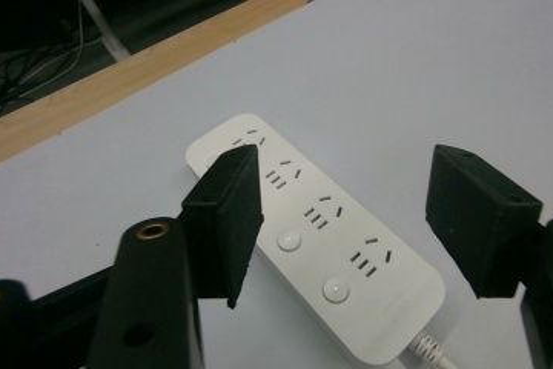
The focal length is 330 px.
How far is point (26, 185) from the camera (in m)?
0.282
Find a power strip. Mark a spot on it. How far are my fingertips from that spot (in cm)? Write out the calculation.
Where the fingertips would meet: at (335, 170), depth ≈ 10.8 cm
Power strip: at (369, 289), depth ≈ 19.0 cm
Ahead = object depth - fingertip depth = 19.0 - 10.8 = 8.2 cm
Right of the fingertips ≈ 2.3 cm
Down from the fingertips ≈ 6.4 cm
Distance = sqrt(ahead^2 + right^2 + down^2) = sqrt(8.2^2 + 2.3^2 + 6.4^2) = 10.7 cm
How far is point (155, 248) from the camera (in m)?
0.069
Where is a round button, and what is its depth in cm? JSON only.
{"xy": [335, 286], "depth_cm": 19.0}
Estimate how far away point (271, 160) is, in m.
0.245
